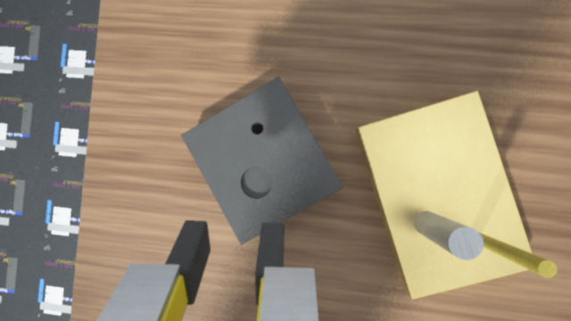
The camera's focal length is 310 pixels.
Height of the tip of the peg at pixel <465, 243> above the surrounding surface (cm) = 4.5
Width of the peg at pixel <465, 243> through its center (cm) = 1.3
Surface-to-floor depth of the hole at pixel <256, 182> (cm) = 0.3
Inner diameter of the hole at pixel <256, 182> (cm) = 1.8
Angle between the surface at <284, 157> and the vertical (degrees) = 90
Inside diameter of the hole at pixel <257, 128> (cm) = 0.7
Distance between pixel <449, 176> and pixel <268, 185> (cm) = 9.8
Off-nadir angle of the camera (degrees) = 6
